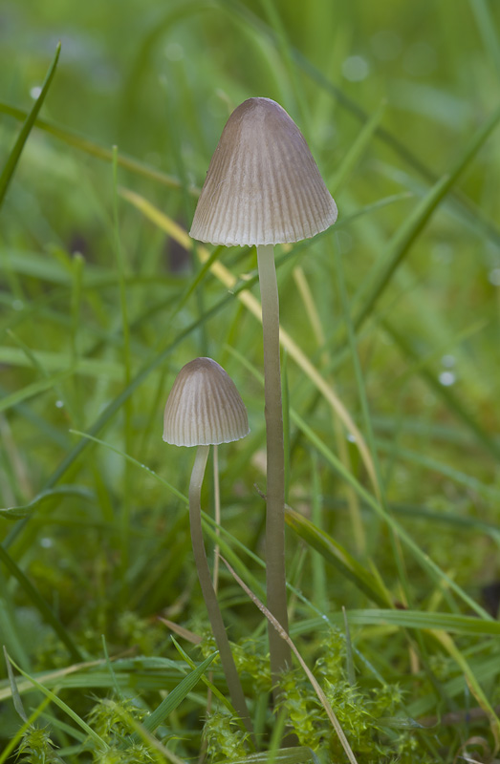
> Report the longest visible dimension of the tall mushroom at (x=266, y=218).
Approximately 7.4cm
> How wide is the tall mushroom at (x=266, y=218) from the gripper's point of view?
Approximately 1.8cm
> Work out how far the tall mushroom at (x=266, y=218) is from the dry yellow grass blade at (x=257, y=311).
Approximately 6.1cm
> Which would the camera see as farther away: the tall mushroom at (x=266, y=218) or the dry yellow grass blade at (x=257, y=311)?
The dry yellow grass blade
